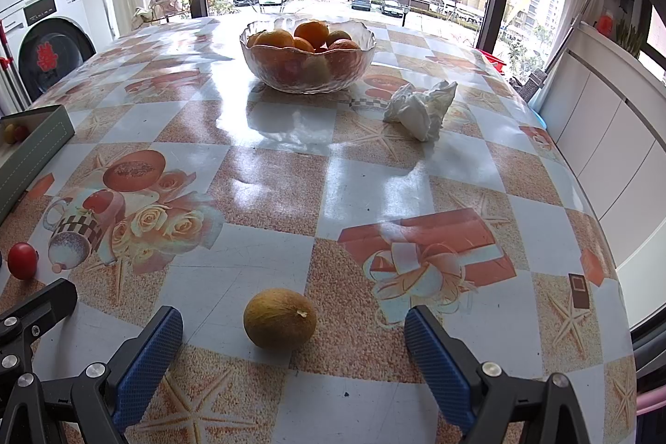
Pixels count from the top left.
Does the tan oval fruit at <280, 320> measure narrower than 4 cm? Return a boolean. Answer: True
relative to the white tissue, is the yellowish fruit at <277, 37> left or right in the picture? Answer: left
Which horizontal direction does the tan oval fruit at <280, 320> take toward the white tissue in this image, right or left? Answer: right
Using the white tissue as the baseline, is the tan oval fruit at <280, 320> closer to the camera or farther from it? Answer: closer
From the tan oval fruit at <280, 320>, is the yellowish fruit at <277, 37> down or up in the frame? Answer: up
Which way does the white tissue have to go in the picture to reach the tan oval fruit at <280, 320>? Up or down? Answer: down
